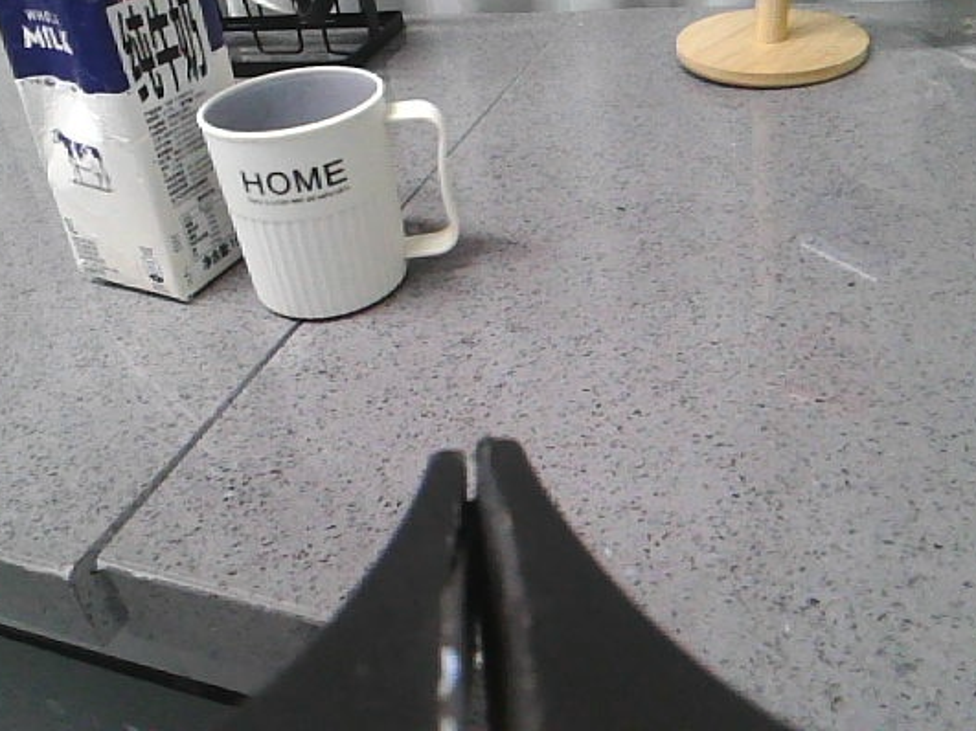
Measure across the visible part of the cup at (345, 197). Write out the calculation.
Actual size ≈ 11.5 cm
Edge pixels: (303, 69), (380, 299)
Size in pixels = √((380 − 303)² + (299 − 69)²) = 243 px
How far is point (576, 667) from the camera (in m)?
0.067
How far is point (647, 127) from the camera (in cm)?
56.6
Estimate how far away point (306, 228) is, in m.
0.395
